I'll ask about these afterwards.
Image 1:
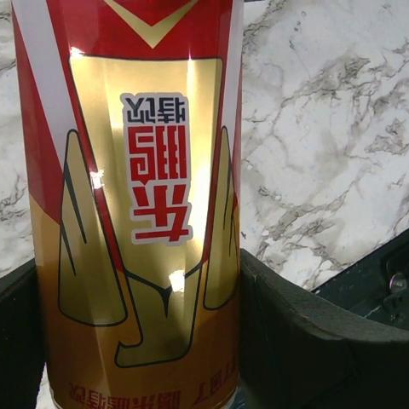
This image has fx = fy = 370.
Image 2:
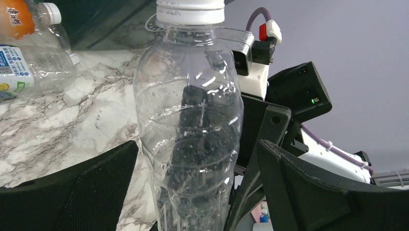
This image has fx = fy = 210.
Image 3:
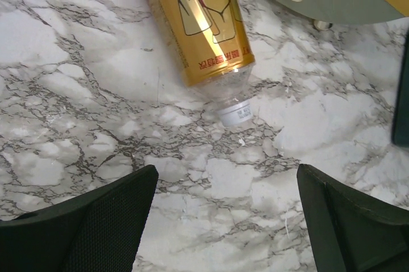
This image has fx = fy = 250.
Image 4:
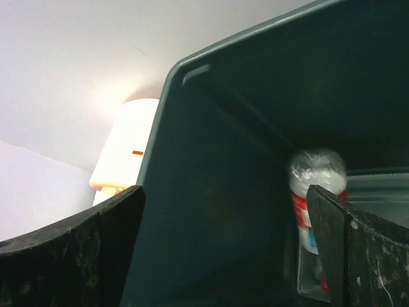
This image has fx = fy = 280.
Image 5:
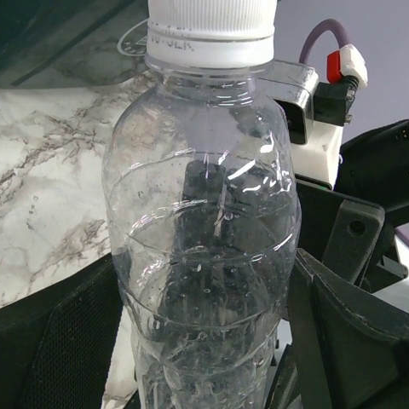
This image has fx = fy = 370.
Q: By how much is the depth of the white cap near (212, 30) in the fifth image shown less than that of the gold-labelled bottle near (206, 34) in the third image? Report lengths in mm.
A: 94 mm
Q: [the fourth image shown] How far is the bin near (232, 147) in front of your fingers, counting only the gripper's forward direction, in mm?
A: 160 mm
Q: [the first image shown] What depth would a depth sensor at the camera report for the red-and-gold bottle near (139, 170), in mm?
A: 90 mm
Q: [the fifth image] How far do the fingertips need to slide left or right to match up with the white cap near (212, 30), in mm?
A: right: 5 mm
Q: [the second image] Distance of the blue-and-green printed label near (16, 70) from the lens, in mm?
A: 281 mm
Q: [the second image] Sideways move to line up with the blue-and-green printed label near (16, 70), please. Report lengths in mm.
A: left: 249 mm
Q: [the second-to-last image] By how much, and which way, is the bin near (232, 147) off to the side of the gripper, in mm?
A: right: 3 mm
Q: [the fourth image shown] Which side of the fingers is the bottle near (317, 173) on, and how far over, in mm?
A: right: 115 mm
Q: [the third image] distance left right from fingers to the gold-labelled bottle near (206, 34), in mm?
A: left: 16 mm
